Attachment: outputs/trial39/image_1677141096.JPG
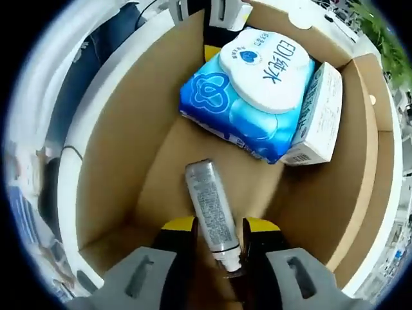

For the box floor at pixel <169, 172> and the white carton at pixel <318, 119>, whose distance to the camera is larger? The box floor
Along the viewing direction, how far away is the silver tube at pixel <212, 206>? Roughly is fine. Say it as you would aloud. Ninety-eight millimetres
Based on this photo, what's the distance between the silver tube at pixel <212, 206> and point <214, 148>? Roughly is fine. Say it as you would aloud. Sixty-two millimetres
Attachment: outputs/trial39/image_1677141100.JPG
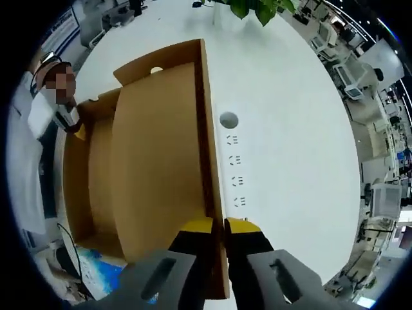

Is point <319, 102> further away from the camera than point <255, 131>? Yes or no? Yes
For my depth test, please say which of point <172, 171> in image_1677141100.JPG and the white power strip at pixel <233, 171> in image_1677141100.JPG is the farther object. The white power strip at pixel <233, 171> in image_1677141100.JPG
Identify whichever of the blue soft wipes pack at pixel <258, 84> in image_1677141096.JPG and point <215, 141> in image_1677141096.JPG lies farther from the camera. Point <215, 141> in image_1677141096.JPG
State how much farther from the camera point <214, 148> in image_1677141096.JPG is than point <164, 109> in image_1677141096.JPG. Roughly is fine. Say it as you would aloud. Twenty-six millimetres
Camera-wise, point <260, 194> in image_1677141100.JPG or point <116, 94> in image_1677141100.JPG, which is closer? Point <116, 94> in image_1677141100.JPG
